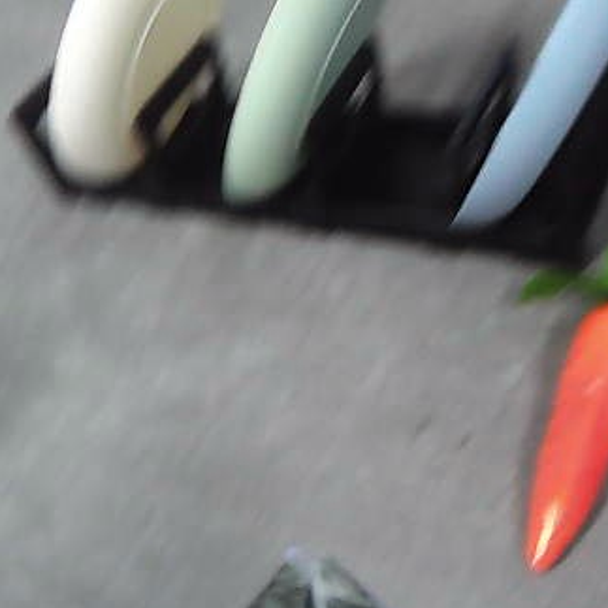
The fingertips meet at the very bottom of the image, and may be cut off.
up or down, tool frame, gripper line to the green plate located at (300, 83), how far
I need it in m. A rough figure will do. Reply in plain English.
0.07 m up relative to the gripper axis.

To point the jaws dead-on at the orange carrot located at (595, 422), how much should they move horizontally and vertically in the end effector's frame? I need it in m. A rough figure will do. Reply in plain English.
It's 0.13 m to the right and 0.07 m down in the gripper's frame.

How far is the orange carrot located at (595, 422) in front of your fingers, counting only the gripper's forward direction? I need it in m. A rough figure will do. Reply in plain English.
0.25 m or so.

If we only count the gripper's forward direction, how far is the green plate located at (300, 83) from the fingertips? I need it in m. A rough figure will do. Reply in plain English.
0.36 m ahead.

